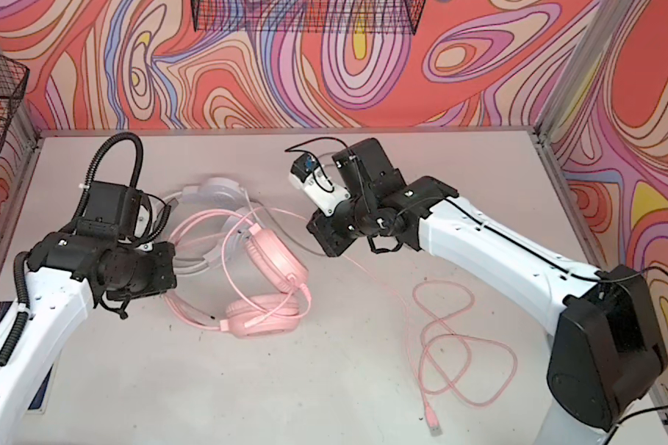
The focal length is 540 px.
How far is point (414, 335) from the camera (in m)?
0.933
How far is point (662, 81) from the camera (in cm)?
90.5
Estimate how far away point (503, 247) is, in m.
0.550
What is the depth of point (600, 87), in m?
1.093
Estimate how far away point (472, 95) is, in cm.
122.3
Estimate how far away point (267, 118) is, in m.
1.265
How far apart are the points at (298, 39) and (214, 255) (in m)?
0.480
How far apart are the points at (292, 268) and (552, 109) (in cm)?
84.6
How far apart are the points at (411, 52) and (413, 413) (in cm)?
70.9
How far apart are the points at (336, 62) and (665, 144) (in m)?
0.611
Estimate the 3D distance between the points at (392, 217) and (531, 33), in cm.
71.6
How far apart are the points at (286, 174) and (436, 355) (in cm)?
40.8
